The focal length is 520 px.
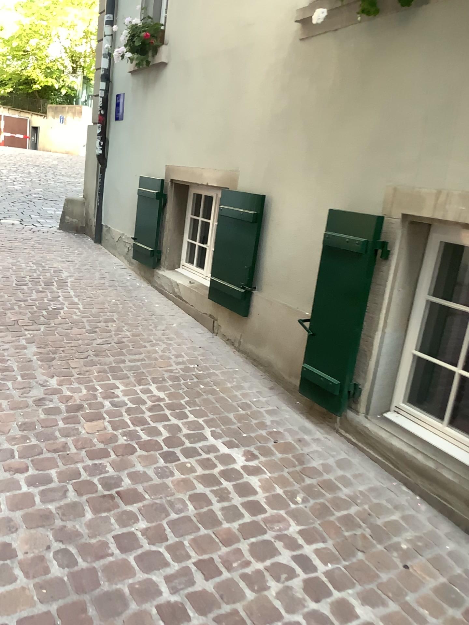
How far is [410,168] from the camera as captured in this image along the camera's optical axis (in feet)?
7.86

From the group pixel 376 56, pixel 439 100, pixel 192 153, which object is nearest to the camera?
pixel 439 100

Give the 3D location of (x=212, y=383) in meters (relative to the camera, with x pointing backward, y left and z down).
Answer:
(-3.14, 0.13, 0.47)

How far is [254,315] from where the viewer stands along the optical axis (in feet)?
11.6

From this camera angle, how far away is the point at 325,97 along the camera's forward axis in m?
2.89

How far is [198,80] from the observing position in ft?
14.0

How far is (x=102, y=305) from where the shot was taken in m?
4.21

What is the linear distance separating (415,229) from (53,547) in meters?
2.05

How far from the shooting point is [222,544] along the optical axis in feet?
6.05

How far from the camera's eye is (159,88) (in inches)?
196

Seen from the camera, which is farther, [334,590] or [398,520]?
[398,520]

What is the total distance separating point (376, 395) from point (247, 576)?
127cm

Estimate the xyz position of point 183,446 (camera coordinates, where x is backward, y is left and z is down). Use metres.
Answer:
(-2.42, 0.23, 0.66)

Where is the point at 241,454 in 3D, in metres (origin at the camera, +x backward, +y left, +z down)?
(-2.44, -0.04, 0.70)

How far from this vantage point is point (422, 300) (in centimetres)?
261

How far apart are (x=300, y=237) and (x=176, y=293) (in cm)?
171

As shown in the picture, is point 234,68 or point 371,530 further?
point 234,68

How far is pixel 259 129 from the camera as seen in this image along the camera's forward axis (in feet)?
11.5

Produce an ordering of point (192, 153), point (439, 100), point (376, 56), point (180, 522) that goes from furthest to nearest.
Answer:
1. point (192, 153)
2. point (376, 56)
3. point (439, 100)
4. point (180, 522)

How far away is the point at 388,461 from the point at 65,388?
168 cm

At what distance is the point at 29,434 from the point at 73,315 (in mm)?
1694

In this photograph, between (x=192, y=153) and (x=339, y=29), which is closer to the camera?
(x=339, y=29)

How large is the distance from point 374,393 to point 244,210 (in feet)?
4.95
